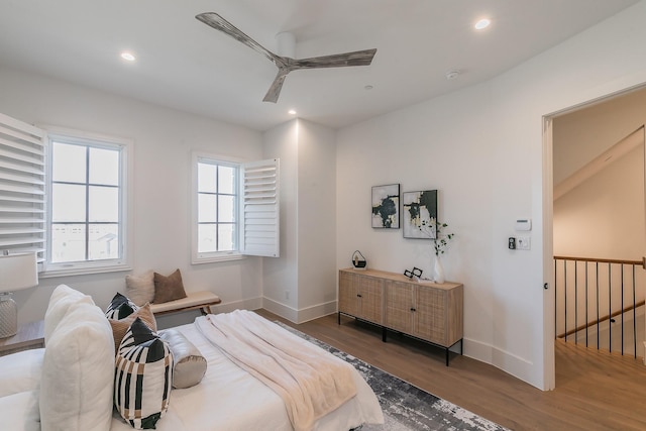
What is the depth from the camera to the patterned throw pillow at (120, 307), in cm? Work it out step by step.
Edges: (125, 296), (109, 319)
Actual size parallel to the image plane ≈ 19.3 cm
Size in pixels = √((125 − 109)² + (319 − 296)²) = 28 px
Focal length ≈ 280 px
Depth = focal length × actual size / size in pixels = 280 × 19.3 / 28 = 193.0 cm
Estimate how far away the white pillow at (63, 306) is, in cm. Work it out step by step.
Edges: (44, 342), (94, 302)
Actual size parallel to the image plane ≈ 36.3 cm
Size in pixels = √((94 − 44)² + (342 − 302)²) = 64 px
Depth = focal length × actual size / size in pixels = 280 × 36.3 / 64 = 158.8 cm
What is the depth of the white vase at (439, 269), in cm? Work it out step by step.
Edges: (437, 255), (439, 283)
Actual size parallel to the image plane ≈ 30.8 cm
Size in pixels = √((439 − 437)² + (283 − 255)²) = 28 px
Depth = focal length × actual size / size in pixels = 280 × 30.8 / 28 = 308.0 cm
